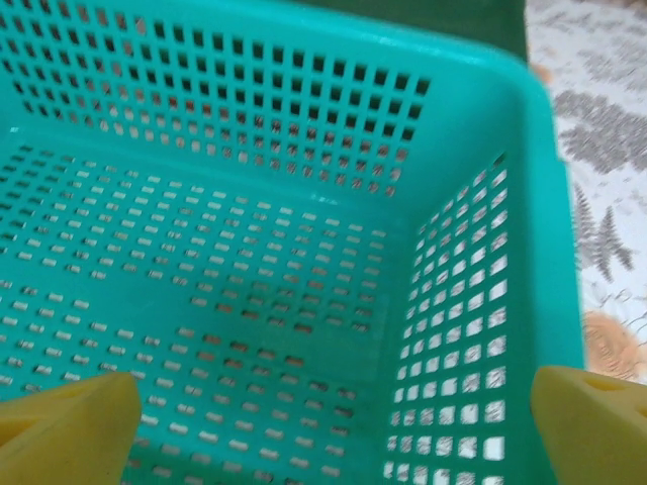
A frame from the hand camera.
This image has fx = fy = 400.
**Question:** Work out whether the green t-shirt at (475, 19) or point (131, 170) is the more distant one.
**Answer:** green t-shirt at (475, 19)

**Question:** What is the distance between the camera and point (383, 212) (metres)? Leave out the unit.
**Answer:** 0.26

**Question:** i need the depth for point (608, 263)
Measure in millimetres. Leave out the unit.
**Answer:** 254

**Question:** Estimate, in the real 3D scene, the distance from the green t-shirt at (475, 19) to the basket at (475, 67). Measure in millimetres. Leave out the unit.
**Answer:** 180

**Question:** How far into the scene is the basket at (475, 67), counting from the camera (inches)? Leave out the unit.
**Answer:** 7

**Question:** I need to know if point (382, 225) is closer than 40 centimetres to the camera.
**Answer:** yes

